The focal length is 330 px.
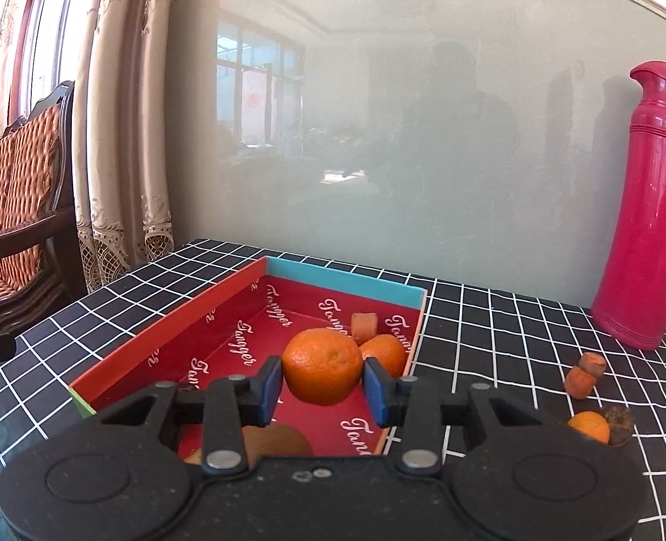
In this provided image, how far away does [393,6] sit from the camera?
0.376 metres

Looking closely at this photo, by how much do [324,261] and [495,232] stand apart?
0.845ft

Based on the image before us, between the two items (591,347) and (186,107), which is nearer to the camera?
(591,347)

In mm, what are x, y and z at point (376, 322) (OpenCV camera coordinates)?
(38, 45, 284)

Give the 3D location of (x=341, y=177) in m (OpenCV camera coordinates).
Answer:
(0.013, -0.144, 0.501)

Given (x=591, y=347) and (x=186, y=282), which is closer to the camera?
(x=591, y=347)

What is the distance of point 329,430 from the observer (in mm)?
205

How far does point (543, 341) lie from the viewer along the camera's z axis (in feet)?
1.030

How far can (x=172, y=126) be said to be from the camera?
578mm

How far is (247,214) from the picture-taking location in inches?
22.95

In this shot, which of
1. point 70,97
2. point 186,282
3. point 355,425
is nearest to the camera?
point 355,425

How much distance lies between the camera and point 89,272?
0.540m

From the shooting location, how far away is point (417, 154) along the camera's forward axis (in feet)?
1.470

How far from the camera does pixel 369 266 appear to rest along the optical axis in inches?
18.97

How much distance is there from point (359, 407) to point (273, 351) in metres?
0.094

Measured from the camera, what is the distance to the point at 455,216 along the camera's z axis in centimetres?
45.7

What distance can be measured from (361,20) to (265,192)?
13.11 inches

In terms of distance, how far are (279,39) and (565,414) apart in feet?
2.055

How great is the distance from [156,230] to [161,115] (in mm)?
221

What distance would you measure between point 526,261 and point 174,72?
2.390 feet

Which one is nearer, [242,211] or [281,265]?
[281,265]

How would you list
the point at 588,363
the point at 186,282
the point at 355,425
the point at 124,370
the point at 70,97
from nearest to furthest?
the point at 124,370 → the point at 355,425 → the point at 588,363 → the point at 186,282 → the point at 70,97

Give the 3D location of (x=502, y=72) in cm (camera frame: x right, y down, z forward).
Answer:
(23.8, -27.9, 36.0)
